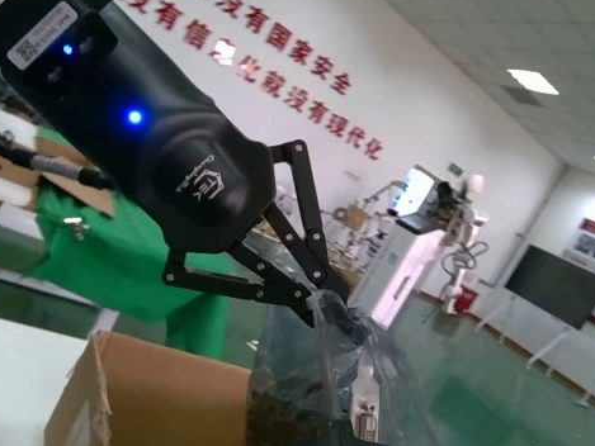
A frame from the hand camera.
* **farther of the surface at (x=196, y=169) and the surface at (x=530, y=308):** the surface at (x=530, y=308)
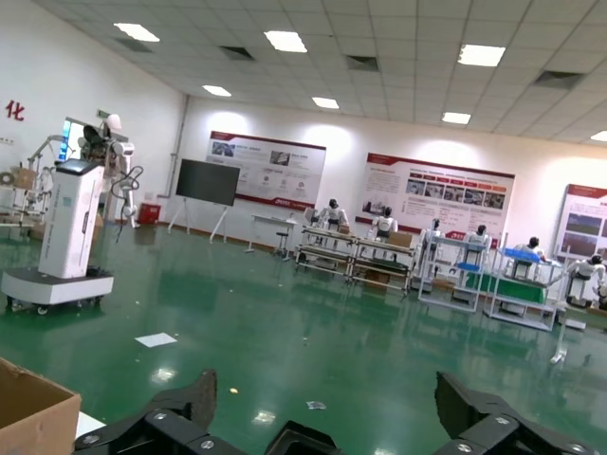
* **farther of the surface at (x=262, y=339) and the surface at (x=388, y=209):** the surface at (x=388, y=209)
